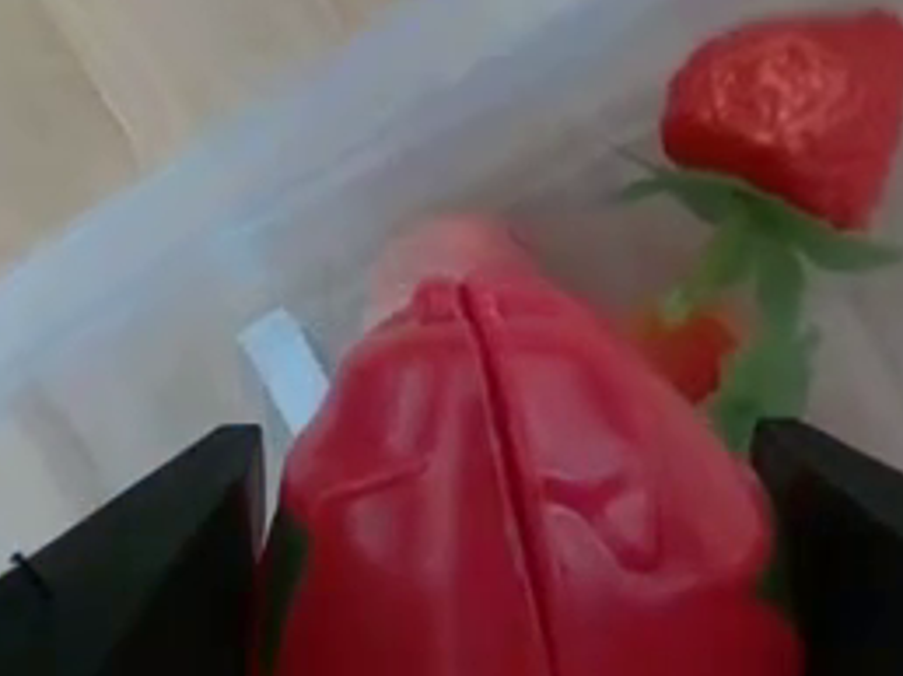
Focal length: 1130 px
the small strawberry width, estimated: 1 inch.
